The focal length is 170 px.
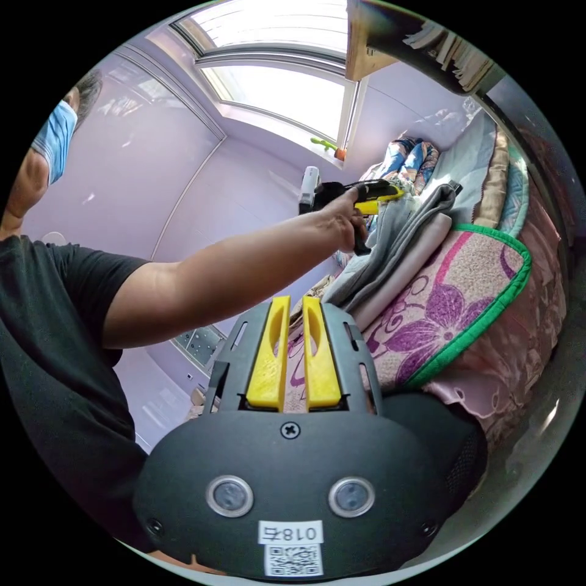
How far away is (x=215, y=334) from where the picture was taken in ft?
6.69

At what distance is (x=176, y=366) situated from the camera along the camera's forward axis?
88.12 inches

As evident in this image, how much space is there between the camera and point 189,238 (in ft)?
6.33

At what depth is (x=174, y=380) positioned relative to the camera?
2.30 metres

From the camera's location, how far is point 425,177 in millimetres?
555

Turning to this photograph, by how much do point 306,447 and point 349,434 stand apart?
0.01m

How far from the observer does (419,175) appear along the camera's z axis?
573 mm

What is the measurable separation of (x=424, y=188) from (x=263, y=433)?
0.96 m

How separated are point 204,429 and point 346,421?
1.84 inches

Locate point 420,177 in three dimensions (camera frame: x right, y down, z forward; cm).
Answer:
(60.0, -58.0, 56.9)

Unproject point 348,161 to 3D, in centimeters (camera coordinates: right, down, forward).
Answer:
(45.3, -116.9, 114.8)

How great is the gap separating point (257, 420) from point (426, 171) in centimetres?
104.0

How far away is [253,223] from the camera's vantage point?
1.80 metres

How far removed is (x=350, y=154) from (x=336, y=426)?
1617mm

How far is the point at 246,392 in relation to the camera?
0.06 m

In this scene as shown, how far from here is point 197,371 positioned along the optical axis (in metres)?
2.17

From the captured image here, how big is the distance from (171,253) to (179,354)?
58.08 inches

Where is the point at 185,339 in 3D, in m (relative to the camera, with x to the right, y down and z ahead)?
(-1.578, 0.568, 2.156)
